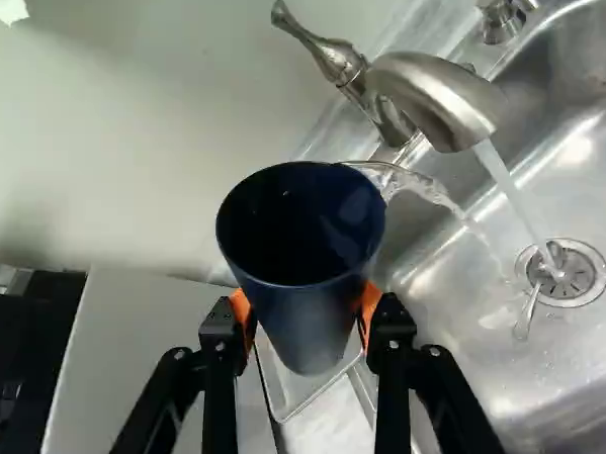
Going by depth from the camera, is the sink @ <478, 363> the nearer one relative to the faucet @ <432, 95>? no
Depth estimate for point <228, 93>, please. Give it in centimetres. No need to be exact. around 39 centimetres
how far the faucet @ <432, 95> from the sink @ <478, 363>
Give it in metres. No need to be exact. around 0.45 metres
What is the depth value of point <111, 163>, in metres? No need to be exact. around 0.39 metres
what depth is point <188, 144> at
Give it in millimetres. around 413 millimetres
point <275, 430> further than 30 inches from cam no
